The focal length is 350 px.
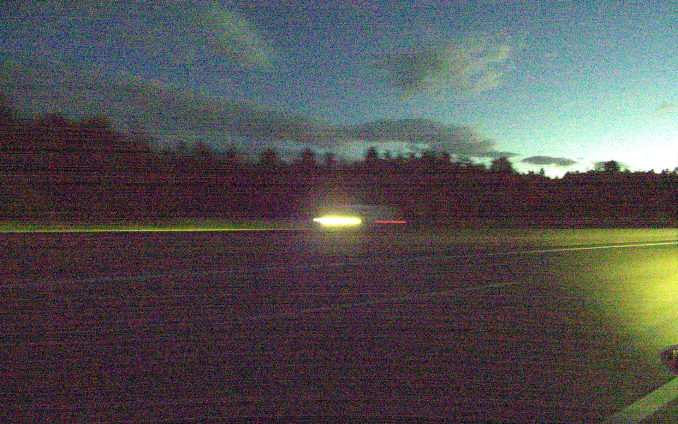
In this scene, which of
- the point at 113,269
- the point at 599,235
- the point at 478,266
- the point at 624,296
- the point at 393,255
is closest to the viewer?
the point at 624,296

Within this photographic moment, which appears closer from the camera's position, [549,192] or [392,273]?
[392,273]

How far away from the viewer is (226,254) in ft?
30.8

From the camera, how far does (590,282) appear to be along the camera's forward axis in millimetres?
7911

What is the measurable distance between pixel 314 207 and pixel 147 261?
108 feet

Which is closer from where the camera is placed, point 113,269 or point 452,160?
point 113,269

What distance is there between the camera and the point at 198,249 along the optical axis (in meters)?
9.07

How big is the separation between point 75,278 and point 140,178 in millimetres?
43645

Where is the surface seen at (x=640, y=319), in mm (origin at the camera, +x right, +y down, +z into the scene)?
(4355, 1468, 5060)

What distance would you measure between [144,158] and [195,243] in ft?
152

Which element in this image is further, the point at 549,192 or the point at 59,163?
the point at 549,192

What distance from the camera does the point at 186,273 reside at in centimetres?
764

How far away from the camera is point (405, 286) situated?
22.9 ft

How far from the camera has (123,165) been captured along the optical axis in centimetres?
4598

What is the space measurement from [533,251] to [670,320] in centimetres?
925

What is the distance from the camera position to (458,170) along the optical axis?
6676 centimetres

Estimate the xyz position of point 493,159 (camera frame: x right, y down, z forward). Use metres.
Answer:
(34.86, -12.26, 79.94)

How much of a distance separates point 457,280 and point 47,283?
26.6ft

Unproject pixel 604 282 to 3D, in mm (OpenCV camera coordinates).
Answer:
(5856, 1460, 7735)

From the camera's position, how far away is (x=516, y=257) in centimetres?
1180

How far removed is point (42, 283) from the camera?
252 inches

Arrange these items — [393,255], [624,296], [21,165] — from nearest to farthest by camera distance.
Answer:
[624,296], [393,255], [21,165]

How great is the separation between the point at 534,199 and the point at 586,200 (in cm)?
2045
